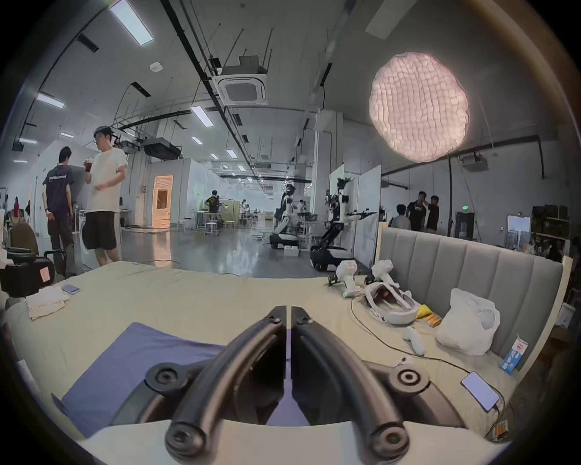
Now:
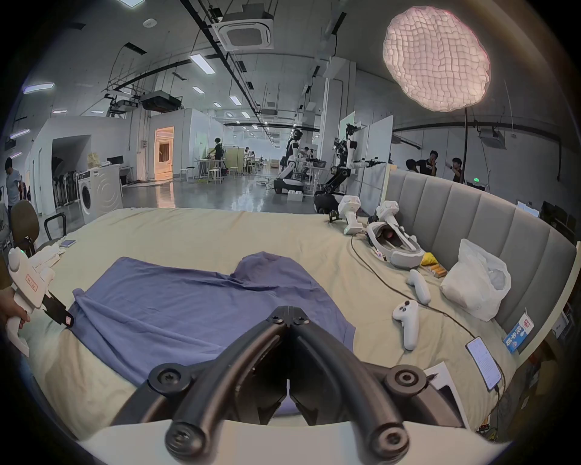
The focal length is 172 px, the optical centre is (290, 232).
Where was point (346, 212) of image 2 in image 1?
[344, 276]
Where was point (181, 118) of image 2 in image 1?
[180, 168]
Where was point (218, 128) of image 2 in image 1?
[214, 179]
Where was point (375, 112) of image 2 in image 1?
[363, 158]
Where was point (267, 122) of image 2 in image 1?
[261, 175]
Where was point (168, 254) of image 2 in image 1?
[182, 325]
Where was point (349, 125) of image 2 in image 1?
[339, 180]
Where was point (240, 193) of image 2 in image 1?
[236, 247]
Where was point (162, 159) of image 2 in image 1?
[159, 206]
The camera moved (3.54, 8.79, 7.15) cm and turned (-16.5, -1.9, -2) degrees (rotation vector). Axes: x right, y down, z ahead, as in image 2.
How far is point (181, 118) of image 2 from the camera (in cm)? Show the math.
Match in image 1: (180, 168)
Lens distortion: too large to triangulate
Depth ~ 477.4 cm
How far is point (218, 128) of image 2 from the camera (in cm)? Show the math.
Match in image 1: (214, 179)
Lens distortion: too large to triangulate
Depth ~ 584.1 cm
